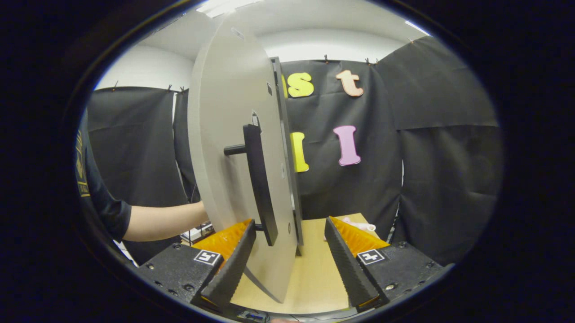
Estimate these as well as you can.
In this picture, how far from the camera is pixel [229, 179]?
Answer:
roughly 4.8 inches
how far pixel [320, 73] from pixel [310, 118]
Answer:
roughly 11.5 inches
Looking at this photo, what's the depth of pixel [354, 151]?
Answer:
roughly 23.4 inches
